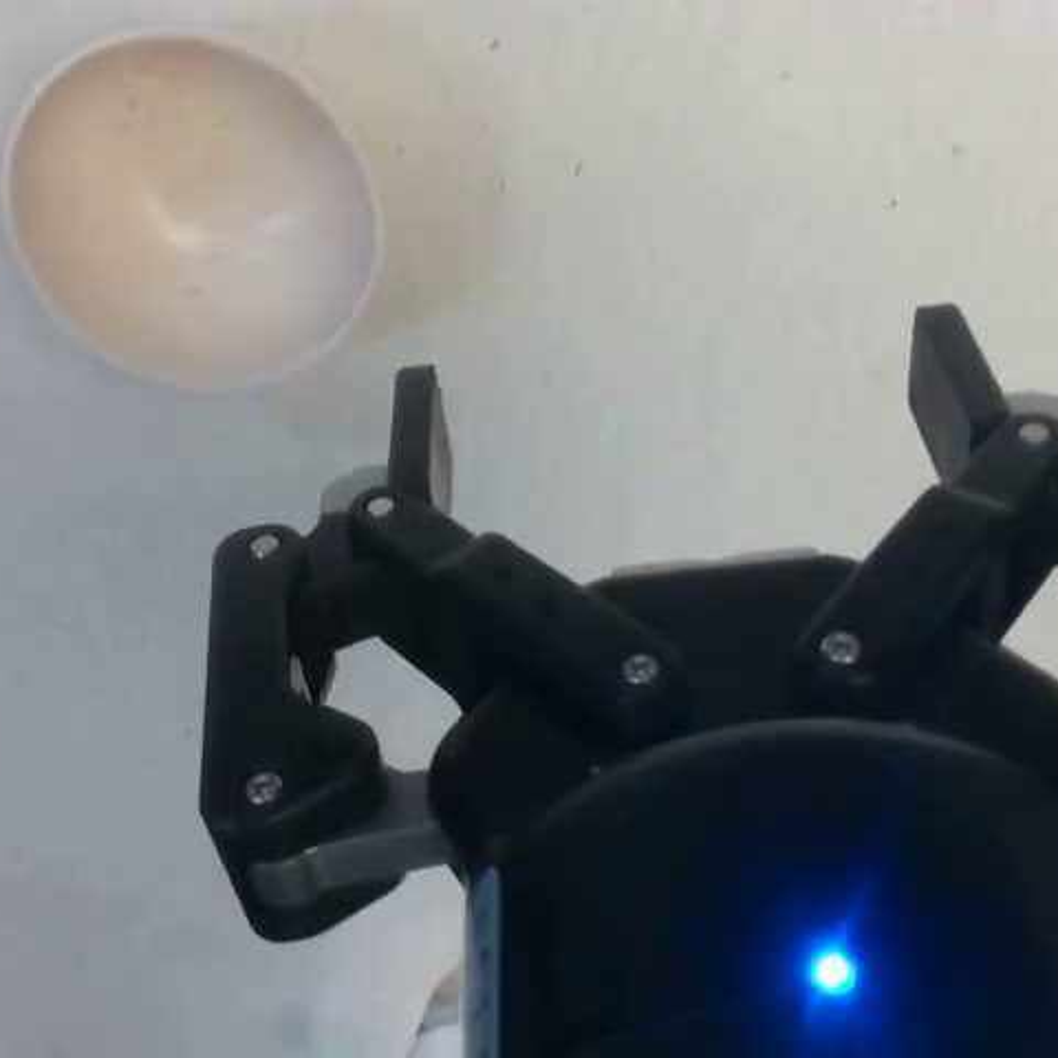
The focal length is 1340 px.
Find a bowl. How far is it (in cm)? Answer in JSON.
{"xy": [190, 203], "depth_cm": 48.3}
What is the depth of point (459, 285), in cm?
50.9
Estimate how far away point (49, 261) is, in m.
0.45
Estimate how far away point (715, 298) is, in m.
0.51
